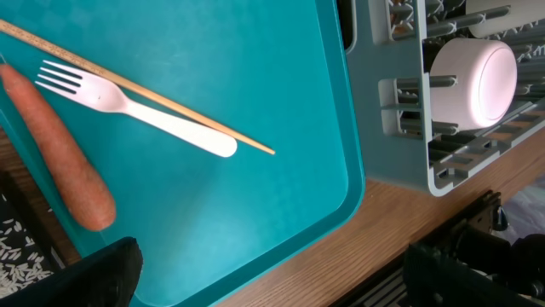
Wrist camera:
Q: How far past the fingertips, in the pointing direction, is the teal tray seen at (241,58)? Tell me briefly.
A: About 20.9cm along the axis.
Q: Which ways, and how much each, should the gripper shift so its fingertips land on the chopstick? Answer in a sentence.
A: That's 13.9cm left, 4.2cm up and 14.3cm forward.
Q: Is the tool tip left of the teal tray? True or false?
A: false
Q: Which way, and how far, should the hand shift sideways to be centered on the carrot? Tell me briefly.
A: Roughly 13.9cm left.
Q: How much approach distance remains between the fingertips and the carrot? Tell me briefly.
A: About 9.9cm, forward only.
